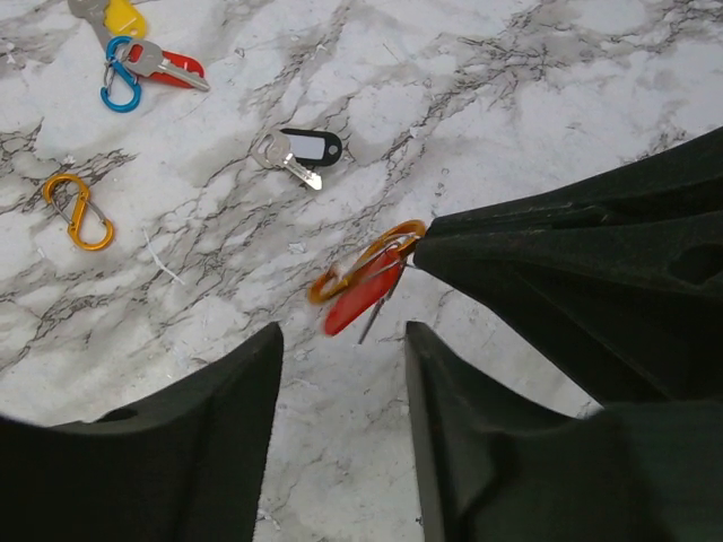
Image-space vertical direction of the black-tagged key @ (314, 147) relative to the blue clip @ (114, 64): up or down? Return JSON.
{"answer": "down"}
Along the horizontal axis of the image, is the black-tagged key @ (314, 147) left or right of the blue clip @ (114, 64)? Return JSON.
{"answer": "right"}
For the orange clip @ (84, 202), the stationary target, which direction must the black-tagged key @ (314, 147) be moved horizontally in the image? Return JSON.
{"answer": "left"}
